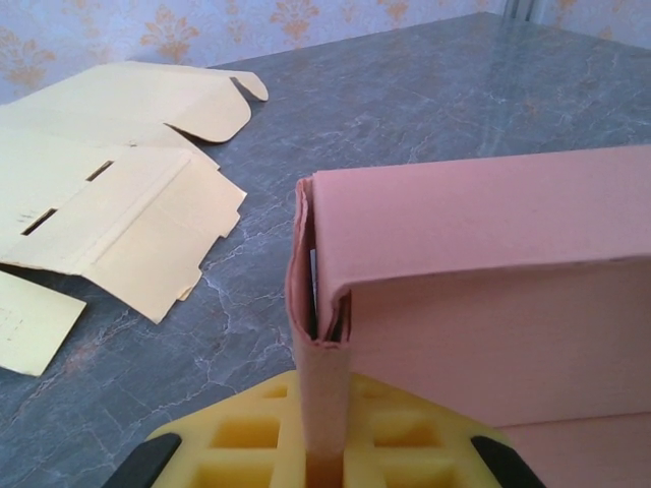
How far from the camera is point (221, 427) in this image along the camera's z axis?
70mm

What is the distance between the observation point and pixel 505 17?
0.55 meters

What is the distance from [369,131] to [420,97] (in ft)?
0.26

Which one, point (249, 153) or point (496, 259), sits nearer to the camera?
point (496, 259)

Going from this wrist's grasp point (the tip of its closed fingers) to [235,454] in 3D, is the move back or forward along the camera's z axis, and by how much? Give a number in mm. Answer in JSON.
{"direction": "back", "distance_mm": 35}

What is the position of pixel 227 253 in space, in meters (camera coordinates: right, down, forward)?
(-0.049, 0.005, 0.211)

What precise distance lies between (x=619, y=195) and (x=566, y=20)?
62.1 centimetres

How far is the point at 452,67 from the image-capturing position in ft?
1.34

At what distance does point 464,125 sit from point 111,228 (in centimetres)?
25.6

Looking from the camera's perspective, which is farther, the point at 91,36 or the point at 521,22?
the point at 521,22

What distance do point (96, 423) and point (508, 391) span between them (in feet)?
0.46

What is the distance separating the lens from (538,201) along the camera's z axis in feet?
0.23

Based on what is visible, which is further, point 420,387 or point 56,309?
point 56,309

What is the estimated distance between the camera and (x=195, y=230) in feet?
0.68

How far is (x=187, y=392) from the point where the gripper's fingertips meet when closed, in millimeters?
82

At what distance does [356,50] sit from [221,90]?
20.9 centimetres

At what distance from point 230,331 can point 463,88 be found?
31.1cm

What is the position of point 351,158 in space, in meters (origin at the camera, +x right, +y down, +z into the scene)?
(0.022, -0.061, 0.279)

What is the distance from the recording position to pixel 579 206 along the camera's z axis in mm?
68

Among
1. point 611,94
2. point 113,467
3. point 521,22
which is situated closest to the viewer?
point 113,467

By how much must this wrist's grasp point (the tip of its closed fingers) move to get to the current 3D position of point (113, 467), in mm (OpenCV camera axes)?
(-71, 41, 41)

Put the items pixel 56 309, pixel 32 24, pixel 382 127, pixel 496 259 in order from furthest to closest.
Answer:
pixel 32 24 → pixel 382 127 → pixel 56 309 → pixel 496 259

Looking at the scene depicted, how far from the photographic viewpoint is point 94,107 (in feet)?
0.98

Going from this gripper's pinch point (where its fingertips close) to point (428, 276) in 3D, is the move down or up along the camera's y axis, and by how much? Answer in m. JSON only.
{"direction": "up", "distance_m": 0.030}

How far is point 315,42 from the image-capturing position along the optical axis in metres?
0.49

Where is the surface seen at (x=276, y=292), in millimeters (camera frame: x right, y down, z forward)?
(-21, 22, 190)

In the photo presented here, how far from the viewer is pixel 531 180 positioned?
73 mm
